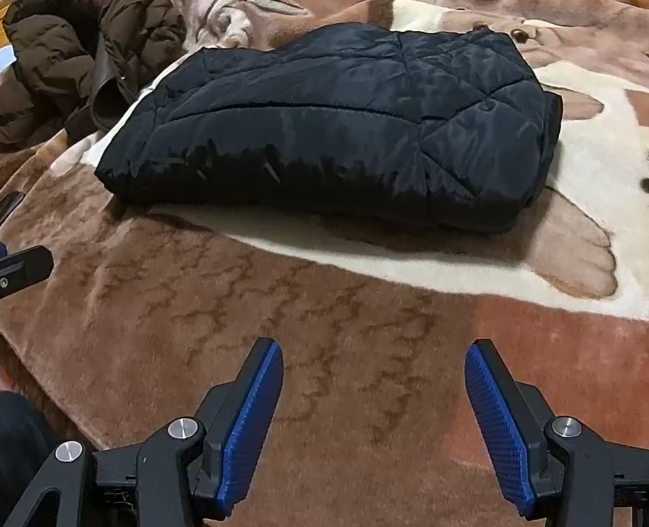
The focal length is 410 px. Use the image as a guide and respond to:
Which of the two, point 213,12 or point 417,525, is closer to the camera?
point 417,525

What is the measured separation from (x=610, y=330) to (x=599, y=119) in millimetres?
296

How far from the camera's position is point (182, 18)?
0.727 meters

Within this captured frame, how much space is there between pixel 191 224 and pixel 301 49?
8.92 inches

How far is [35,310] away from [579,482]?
48.5 centimetres

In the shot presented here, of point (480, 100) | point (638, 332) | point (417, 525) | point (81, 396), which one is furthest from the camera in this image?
point (480, 100)

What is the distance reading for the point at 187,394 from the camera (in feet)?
0.952

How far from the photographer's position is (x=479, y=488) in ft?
0.659

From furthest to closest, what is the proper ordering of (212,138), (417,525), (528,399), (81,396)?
(212,138)
(81,396)
(417,525)
(528,399)

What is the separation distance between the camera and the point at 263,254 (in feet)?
1.251

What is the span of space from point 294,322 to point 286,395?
0.065 m

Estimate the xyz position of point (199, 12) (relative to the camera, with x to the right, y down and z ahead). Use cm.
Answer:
(-29.1, -53.9, 74.1)

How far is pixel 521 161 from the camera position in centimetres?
28.9

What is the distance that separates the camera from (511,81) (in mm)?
328

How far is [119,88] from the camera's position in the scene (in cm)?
62.6

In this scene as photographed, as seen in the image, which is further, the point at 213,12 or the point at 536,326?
the point at 213,12

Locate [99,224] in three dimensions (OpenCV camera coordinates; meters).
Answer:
(-0.296, -0.047, 0.474)

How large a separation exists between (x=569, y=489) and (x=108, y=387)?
13.18 inches

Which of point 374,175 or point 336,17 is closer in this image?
point 374,175

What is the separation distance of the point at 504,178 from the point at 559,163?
0.478ft

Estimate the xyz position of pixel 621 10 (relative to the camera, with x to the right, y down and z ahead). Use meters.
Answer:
(0.583, -0.512, 0.535)

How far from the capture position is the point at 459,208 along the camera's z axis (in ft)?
0.991

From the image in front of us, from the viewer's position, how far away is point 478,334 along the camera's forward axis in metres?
0.278
